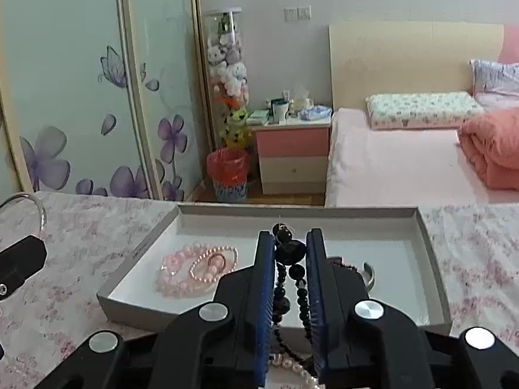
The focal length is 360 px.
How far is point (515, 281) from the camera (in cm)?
30.7
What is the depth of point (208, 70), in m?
2.351
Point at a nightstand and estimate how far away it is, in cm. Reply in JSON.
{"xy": [292, 150], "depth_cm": 213.1}
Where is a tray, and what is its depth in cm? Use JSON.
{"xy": [389, 239], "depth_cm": 42.0}
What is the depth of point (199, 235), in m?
0.462
